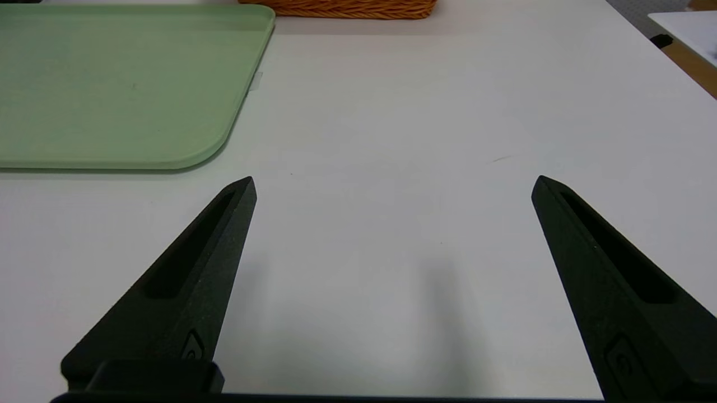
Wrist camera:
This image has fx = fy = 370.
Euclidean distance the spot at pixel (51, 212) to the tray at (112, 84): 0.151 meters
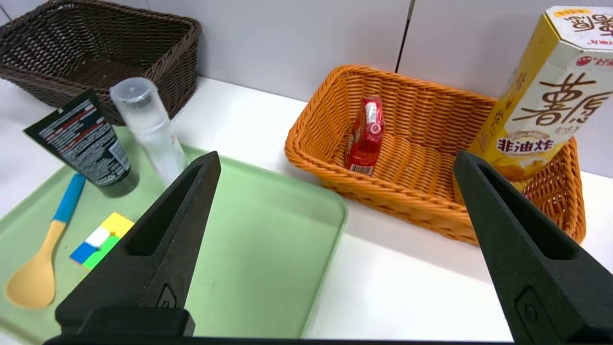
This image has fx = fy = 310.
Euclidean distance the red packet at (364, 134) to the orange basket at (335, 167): 0.058 meters
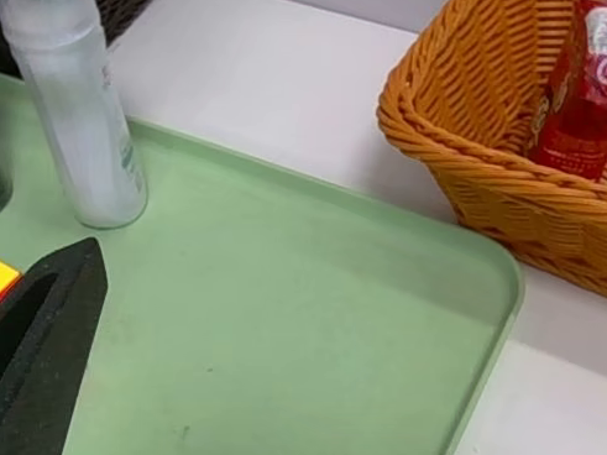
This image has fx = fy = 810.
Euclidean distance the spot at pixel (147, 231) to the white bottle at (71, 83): 0.100 meters
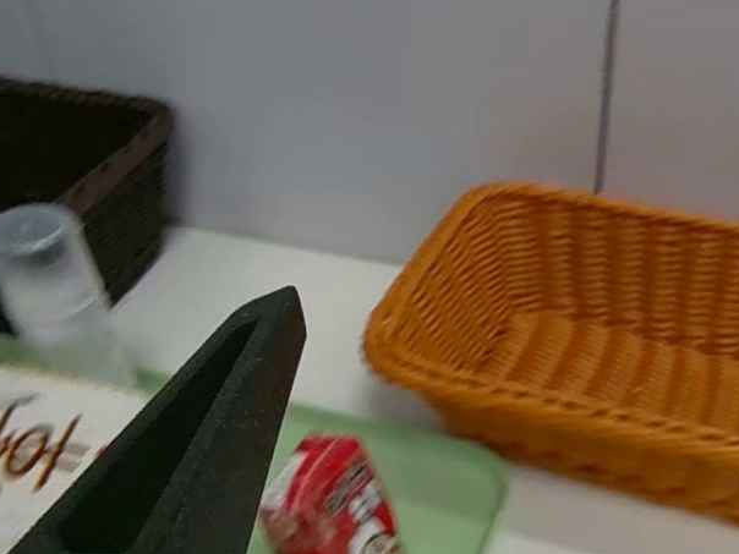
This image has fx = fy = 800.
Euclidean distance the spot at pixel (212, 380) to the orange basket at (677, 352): 0.439 meters
